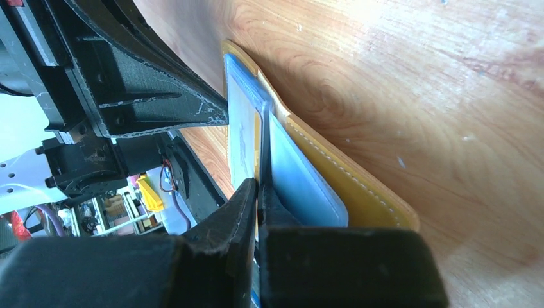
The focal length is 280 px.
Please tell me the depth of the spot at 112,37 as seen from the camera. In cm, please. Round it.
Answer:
15
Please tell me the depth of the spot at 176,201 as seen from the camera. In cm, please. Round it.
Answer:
49
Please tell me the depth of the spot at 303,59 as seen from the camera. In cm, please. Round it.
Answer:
12
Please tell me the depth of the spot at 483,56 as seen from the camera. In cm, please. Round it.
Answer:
7
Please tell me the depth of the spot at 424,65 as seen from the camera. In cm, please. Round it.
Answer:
8
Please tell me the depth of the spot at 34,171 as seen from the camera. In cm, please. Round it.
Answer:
33
